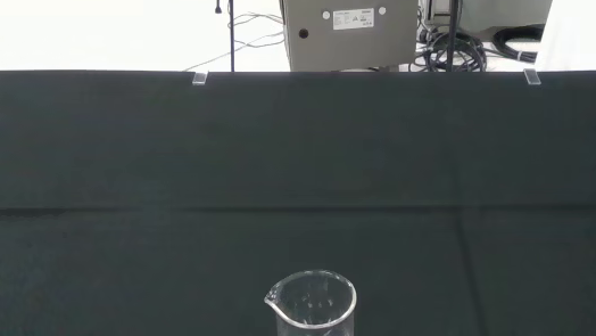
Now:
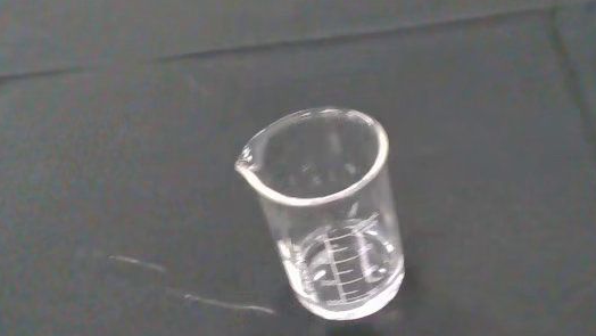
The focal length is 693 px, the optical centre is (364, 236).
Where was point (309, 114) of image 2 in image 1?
[311, 272]
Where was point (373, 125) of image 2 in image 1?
[351, 286]
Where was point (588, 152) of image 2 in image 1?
[472, 307]
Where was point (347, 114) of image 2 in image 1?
[335, 276]
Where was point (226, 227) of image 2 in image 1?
[236, 334]
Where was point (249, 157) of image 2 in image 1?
[273, 295]
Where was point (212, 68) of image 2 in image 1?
[224, 220]
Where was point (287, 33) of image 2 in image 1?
[278, 200]
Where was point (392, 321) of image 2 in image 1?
out of view
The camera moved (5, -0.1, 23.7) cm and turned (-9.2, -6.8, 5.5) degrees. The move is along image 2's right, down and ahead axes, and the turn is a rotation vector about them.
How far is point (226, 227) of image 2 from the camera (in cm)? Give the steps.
Same point in image 1: (236, 334)
Lens distortion: small
Without the rotation = (236, 334) rotated by (9.2, 6.8, -5.5) degrees = (325, 229)
Shift in x = 325 - 226 = 99 px
Pixels from centre = 325 - 364 = -39 px
Depth = (focal length * move right - pixels from centre * move ahead) / shift = (693 * 5 - (-39) * 23.7) / 99 = (3465 - (-924.3)) / 99 = 4389.3 / 99 = 44.3 cm
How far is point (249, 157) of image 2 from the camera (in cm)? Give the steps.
Same point in image 1: (273, 295)
Lens distortion: small
Without the rotation = (273, 295) rotated by (9.2, 6.8, -5.5) degrees = (357, 188)
Shift in x = 357 - 249 = 108 px
Pixels from centre = 357 - 364 = -7 px
Depth = (focal length * move right - pixels from centre * move ahead) / shift = (693 * 5 - (-7) * 23.7) / 108 = (3465 - (-165.9)) / 108 = 3630.9 / 108 = 33.6 cm
